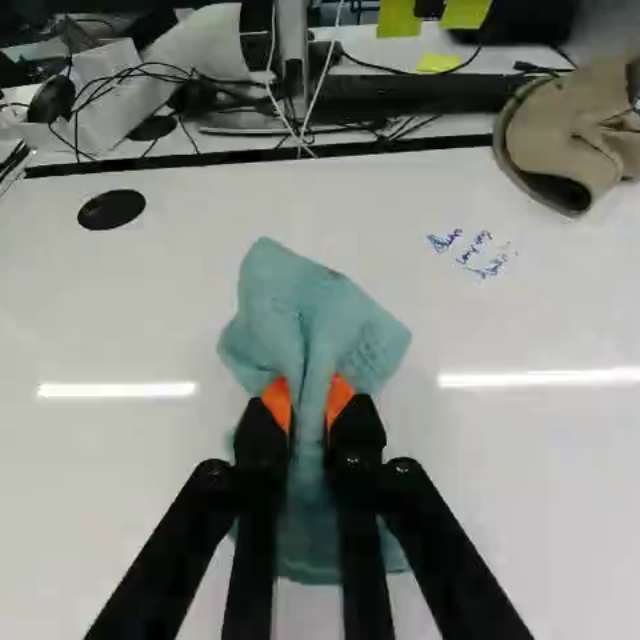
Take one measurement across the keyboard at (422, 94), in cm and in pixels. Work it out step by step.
Physical span ~ 31.5 cm
Edges: (319, 98), (515, 91)
Span in the image = sqrt((515 - 319)**2 + (98 - 91)**2) = 196 px
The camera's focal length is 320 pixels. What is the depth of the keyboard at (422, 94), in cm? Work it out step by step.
Depth = focal length * physical span / span in the image = 320 * 31.5 / 196 = 51.4 cm
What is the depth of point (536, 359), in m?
0.28
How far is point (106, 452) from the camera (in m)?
0.25
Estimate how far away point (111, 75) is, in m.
0.53
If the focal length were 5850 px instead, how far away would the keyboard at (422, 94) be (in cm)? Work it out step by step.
Depth = focal length * physical span / span in the image = 5850 * 31.5 / 196 = 940.2 cm
